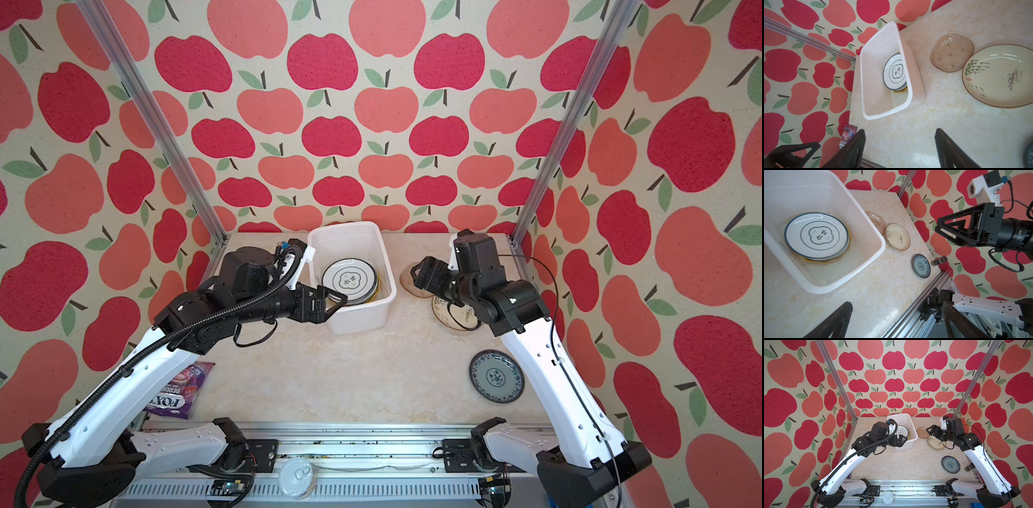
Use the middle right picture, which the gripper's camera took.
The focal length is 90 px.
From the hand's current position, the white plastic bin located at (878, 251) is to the left.
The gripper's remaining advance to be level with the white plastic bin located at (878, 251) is 20.9 centimeters.
